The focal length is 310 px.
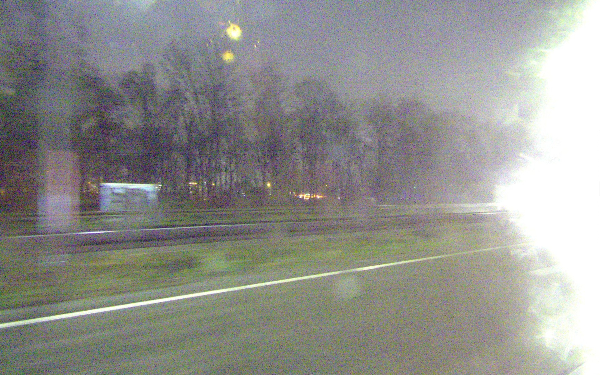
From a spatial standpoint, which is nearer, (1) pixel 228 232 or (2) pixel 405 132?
(1) pixel 228 232

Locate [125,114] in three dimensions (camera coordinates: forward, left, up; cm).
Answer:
(2765, 1586, 649)

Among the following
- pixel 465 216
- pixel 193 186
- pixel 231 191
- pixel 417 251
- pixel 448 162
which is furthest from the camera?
pixel 448 162

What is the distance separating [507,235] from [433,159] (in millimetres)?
23538

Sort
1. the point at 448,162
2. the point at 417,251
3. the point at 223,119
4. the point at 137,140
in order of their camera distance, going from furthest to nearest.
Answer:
1. the point at 448,162
2. the point at 137,140
3. the point at 223,119
4. the point at 417,251

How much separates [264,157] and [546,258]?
18.3 meters

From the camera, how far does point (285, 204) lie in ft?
60.0

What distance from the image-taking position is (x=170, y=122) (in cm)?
2779

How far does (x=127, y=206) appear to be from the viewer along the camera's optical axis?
14830 mm

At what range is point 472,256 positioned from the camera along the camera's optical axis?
22.1 ft

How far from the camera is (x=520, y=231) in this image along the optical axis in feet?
35.3

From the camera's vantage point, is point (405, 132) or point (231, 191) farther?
point (405, 132)

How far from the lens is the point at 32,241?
4.55 meters

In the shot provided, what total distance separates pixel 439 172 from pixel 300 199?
1658cm

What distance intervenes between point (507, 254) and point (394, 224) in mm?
2612

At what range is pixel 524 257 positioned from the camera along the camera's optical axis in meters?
6.92

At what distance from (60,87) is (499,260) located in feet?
28.5

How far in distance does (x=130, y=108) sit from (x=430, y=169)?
29042mm

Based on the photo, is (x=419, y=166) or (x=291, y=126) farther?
(x=291, y=126)

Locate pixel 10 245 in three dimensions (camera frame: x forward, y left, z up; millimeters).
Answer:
(4416, 4187, -764)

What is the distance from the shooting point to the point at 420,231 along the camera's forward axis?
9.21 meters

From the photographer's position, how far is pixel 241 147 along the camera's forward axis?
81.7ft

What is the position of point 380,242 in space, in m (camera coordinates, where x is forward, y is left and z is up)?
(7.88, -2.00, -1.28)
